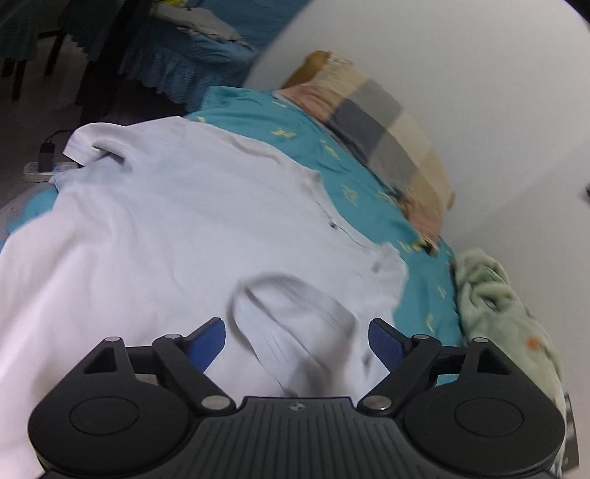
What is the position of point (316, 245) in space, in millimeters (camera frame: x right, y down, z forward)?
(23, -13, 337)

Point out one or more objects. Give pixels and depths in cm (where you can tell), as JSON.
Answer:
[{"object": "power strip", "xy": [40, 170]}, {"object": "white T-shirt", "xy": [177, 228], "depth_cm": 19.6}, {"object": "teal bed sheet", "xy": [306, 140], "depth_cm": 53.7}]

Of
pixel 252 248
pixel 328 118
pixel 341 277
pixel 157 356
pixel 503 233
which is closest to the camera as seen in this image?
pixel 157 356

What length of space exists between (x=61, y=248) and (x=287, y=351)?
16.9cm

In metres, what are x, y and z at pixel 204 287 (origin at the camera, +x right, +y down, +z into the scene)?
(-0.065, 0.022, 0.184)

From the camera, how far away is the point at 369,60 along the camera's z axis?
87.4 centimetres

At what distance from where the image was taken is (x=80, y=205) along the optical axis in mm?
137

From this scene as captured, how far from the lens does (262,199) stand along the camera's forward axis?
30.5 cm

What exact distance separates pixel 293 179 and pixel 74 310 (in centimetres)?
33.1

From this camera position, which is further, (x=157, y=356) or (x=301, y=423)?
(x=157, y=356)

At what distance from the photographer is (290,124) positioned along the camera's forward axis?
20.84 inches

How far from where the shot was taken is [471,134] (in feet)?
3.179

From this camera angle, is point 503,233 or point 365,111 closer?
point 365,111

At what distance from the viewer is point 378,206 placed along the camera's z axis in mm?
609

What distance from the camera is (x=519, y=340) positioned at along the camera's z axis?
448mm

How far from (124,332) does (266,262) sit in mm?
143

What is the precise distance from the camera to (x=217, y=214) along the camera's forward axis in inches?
9.37

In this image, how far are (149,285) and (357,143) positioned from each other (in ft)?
2.380
